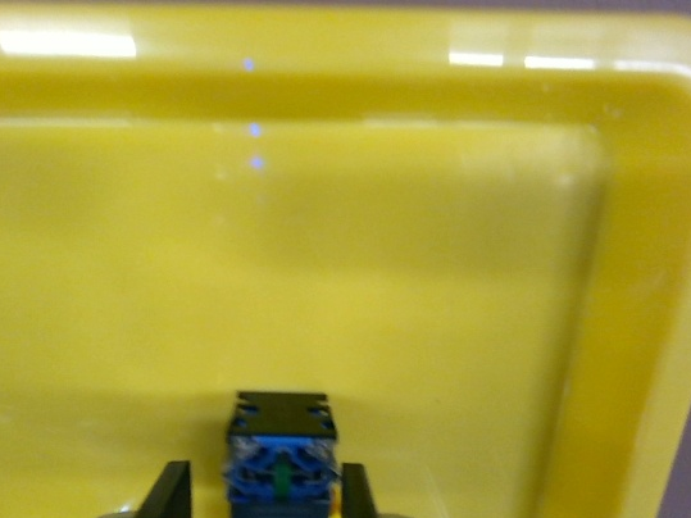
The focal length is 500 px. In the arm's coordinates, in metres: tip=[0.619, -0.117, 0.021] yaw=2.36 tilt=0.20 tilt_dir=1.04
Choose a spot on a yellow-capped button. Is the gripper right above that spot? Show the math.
Yellow-capped button: pixel (278, 477)
Spot straight below the gripper: (268, 490)
Error right in the picture: about 0.004 m
Error up in the picture: about 0.008 m
Picture right, in the arm's axes = (cos(yaw), sin(yaw)) = (cos(2.36), sin(2.36)) = (-0.710, 0.704)
Picture up, in the arm's axes = (-sin(yaw), cos(yaw)) = (-0.704, -0.710)
Move = error right * picture right + error up * picture up = 0.004 * (-0.710, 0.704) + 0.008 * (-0.704, -0.710) = (-0.008, -0.003) m
New position = tip + move = (0.619, -0.117) + (-0.008, -0.003) = (0.611, -0.120) m
Length of the move = sqrt((-0.008)^2 + (-0.003)^2) = 0.009 m
Lined up (within 0.02 m)? 0.009 < 0.02, so yes
